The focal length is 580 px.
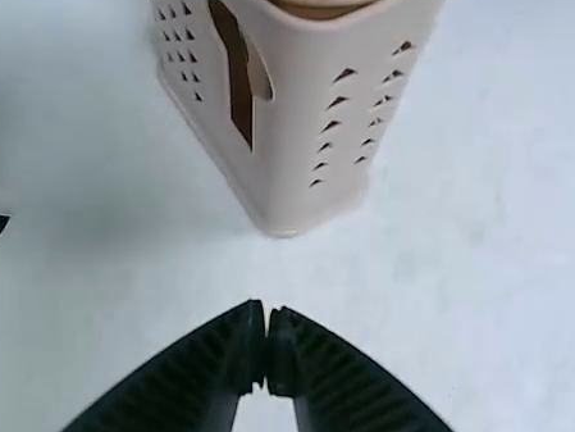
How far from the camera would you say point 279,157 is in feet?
0.810

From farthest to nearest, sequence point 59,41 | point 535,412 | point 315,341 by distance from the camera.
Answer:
point 59,41, point 535,412, point 315,341

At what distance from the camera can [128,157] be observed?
0.339 metres

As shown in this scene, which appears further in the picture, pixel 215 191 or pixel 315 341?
pixel 215 191

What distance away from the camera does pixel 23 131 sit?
344 mm

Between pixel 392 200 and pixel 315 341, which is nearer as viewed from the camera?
pixel 315 341

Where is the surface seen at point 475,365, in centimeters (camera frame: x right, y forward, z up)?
(9.7, 29.4, -7.7)

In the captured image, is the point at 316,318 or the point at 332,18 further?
the point at 316,318

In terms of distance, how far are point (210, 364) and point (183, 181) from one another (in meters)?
0.232

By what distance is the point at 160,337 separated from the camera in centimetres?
29.1

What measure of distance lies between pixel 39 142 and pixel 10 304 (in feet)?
0.323

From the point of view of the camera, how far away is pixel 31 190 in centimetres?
32.5

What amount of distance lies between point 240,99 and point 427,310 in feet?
0.485

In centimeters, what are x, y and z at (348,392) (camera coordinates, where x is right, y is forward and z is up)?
(1.1, 10.1, -3.1)

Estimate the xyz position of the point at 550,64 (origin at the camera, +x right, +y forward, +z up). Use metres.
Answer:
(0.177, 0.389, 0.102)

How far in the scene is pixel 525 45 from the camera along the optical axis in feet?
1.296

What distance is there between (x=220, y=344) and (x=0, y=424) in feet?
0.668

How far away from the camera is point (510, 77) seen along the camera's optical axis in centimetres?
38.1

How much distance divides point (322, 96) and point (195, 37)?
8.0 cm

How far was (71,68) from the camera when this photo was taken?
36.6 cm

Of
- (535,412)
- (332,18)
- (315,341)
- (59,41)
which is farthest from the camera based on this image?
(59,41)

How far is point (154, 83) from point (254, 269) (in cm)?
13.9

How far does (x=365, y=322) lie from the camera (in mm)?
301
